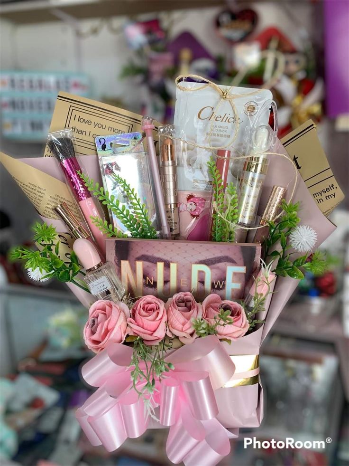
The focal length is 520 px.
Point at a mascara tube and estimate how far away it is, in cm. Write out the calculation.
Position in the image: (169, 176)
Opposite edges: (165, 125), (173, 237)
Size in pixels = √((173 - 165)² + (237 - 125)²) = 112 px
True size ≈ 14.5 cm
Distance = focal length · true size / size in pixels = 520 · 14.5 / 112 = 67.3 cm
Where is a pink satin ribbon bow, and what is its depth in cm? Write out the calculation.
Position in the image: (169, 396)
Opposite edges: (88, 399), (216, 404)
Size in pixels = √((216 - 88)² + (404 - 399)²) = 128 px
True size ≈ 15.8 cm
Distance = focal length · true size / size in pixels = 520 · 15.8 / 128 = 64.2 cm
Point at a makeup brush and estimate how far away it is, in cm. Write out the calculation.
Position in the image: (75, 180)
Opposite edges: (56, 131), (105, 252)
Size in pixels = √((105 - 56)² + (252 - 131)²) = 131 px
True size ≈ 17.0 cm
Distance = focal length · true size / size in pixels = 520 · 17.0 / 131 = 67.5 cm
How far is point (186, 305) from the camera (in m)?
0.64
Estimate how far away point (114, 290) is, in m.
0.66
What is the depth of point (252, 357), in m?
0.66
